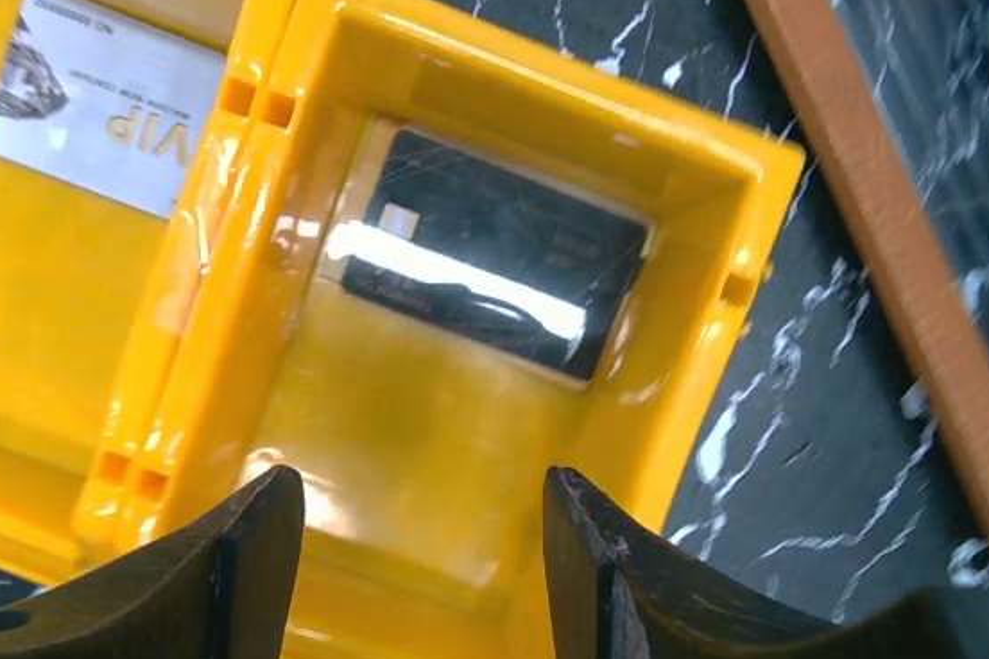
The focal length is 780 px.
(1) To drag the bin at column 421, row 384 across to the black credit card, does it go up or down in the image?
Solution: Up.
(2) Seen in this image, does the gripper lie left or right of the black credit card?
Solution: Left.
